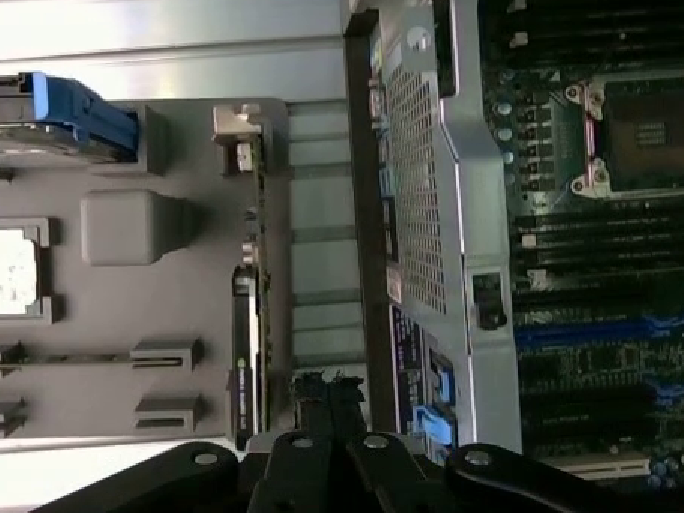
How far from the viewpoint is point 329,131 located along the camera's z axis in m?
0.367

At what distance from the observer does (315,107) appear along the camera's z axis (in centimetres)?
36.5

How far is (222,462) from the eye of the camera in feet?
0.330

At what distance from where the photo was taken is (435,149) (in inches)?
8.93

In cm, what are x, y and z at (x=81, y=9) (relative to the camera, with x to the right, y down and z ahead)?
(-16.2, -15.4, 34.7)

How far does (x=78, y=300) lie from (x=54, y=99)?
0.188 m

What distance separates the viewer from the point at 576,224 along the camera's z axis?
0.365 m

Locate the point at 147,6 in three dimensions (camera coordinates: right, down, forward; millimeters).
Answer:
(-121, -155, 350)

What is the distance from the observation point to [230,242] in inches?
14.18

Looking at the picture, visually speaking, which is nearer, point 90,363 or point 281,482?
point 281,482

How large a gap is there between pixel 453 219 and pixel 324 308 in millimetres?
177

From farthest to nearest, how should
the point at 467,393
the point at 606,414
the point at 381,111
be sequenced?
the point at 606,414, the point at 381,111, the point at 467,393

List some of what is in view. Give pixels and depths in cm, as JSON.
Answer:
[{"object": "gpu", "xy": [251, 293], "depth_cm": 29.0}]

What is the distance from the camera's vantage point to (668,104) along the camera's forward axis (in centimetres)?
36.4

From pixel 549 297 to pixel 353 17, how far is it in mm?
200

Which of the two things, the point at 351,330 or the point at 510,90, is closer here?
the point at 510,90

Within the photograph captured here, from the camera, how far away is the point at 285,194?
0.366 m

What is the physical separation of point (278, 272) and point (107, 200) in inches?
6.36
